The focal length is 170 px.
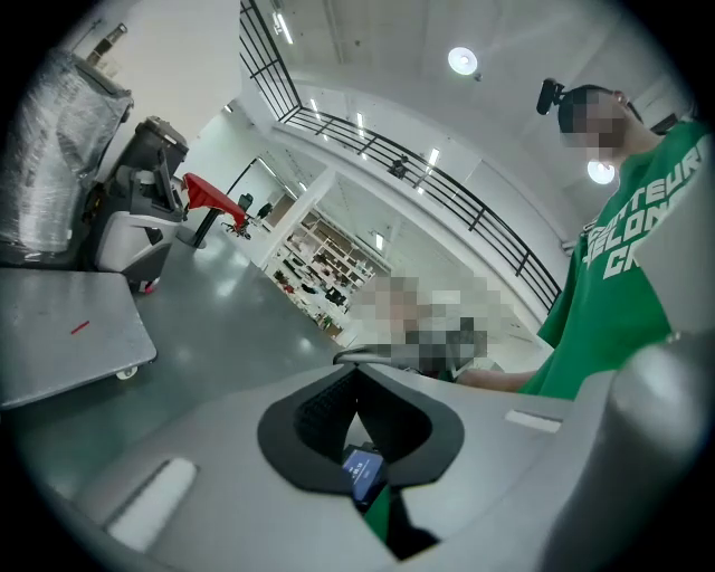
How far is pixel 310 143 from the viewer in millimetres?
2912

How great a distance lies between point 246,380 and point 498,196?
4890mm

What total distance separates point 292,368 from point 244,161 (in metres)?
6.08

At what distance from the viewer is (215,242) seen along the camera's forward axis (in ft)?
7.66

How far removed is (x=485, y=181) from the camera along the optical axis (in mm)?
2793

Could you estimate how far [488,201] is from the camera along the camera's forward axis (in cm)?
277.7

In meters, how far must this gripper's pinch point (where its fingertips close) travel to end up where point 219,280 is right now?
2.29

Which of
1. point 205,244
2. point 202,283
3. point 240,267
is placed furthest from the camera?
point 240,267

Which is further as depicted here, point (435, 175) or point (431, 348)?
point (435, 175)

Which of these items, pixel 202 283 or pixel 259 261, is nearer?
pixel 202 283

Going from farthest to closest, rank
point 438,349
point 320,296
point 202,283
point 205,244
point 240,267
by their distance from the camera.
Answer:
1. point 320,296
2. point 240,267
3. point 205,244
4. point 202,283
5. point 438,349

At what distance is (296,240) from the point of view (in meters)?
3.12

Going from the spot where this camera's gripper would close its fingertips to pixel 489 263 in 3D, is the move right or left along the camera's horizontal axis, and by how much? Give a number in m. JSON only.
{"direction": "right", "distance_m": 2.160}

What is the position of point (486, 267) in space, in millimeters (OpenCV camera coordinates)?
(2162, -251, 2447)

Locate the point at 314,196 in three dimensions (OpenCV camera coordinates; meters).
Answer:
(-0.795, -1.578, 2.838)

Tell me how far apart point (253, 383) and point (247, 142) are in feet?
20.10

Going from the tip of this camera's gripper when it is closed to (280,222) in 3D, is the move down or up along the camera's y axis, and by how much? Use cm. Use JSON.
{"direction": "up", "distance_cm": 115.3}

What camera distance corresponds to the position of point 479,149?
263.3 cm

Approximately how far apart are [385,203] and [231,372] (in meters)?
3.00

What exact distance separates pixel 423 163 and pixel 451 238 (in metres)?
1.67

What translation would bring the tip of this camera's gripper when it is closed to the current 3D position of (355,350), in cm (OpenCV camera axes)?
(-1.1, 4.7, 12.9)

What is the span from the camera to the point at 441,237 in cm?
255.7

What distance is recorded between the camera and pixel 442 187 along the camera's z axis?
9.392 feet

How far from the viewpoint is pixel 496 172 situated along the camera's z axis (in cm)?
275.6

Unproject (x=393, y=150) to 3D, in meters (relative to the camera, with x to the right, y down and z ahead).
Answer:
(0.777, -2.887, 3.097)

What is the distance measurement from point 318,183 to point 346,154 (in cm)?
75.8

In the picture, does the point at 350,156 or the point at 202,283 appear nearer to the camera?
the point at 202,283
